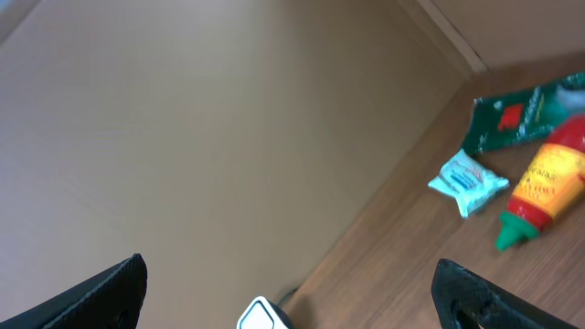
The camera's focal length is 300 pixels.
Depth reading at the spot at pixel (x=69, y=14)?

50.6 centimetres

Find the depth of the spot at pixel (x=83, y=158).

54.9 centimetres

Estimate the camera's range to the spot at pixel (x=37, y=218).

54.6 centimetres

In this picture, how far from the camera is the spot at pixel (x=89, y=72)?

52.9 centimetres

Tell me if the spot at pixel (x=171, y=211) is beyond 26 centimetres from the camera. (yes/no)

yes

